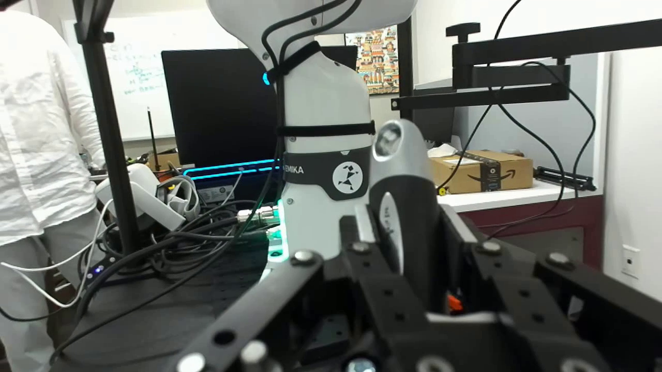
Seen from the camera, the point at [367, 205] lies at a depth of 0.164 meters.
In camera coordinates, the point at [316, 346] has a depth of 0.344 meters.
As for the point at [366, 311] and the point at [502, 210], the farther away is the point at [502, 210].
The point at [510, 228] lies at a distance from the point at [220, 227] of about 1.310 meters.
Comparing the point at [510, 228] with the point at [220, 227], the nearer to the camera is the point at [220, 227].
